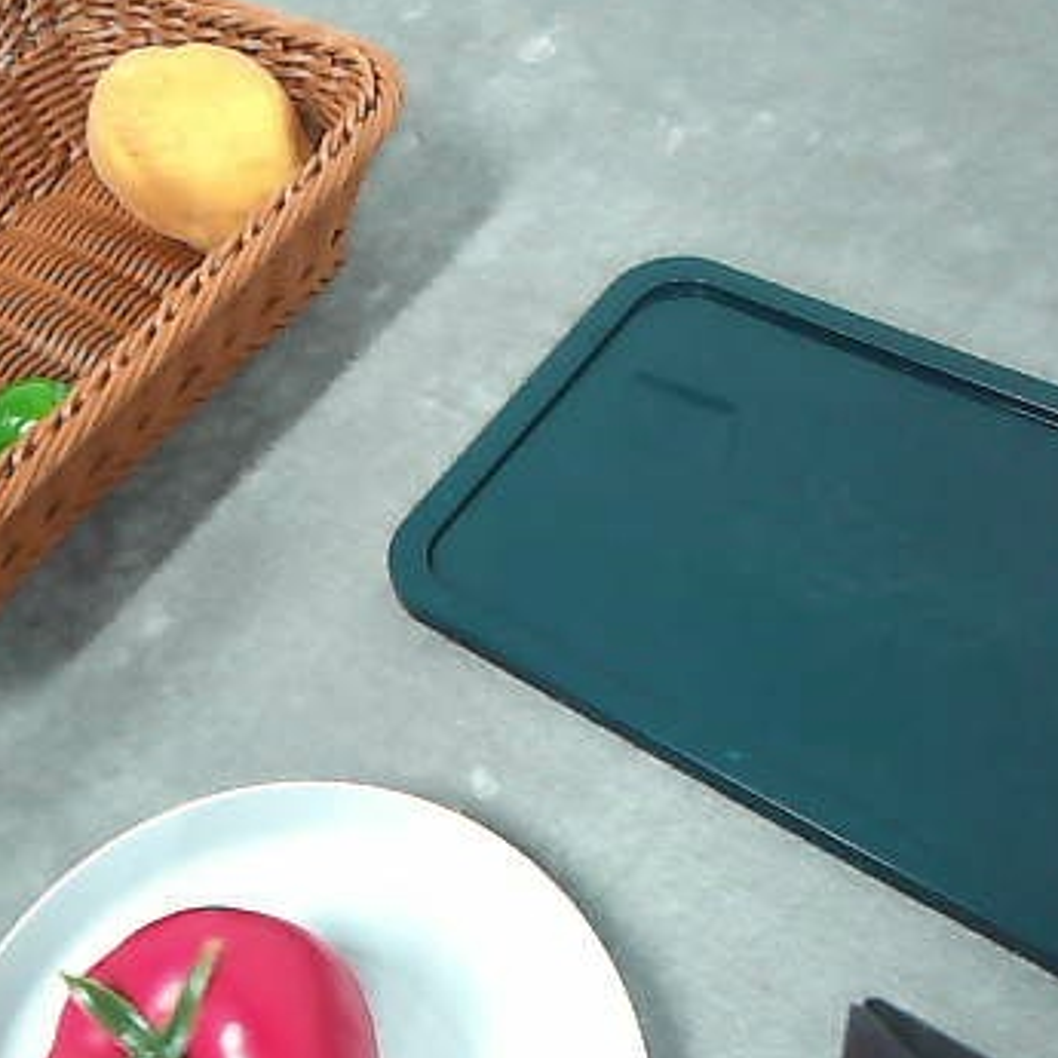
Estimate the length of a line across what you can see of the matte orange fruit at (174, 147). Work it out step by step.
Physical size ≈ 6.7 cm
Opposite edges: (117, 201), (262, 68)
Size in the image = sqrt((262 - 117)^2 + (201 - 68)^2) = 197 px
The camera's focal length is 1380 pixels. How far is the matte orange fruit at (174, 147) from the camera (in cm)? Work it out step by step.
Depth = focal length * physical size / size in the image = 1380 * 6.7 / 197 = 46.9 cm
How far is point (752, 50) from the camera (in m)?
0.524
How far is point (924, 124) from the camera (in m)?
0.484
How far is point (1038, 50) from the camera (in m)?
0.490
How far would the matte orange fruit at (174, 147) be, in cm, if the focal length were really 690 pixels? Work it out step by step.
Depth = focal length * physical size / size in the image = 690 * 6.7 / 197 = 23.5 cm
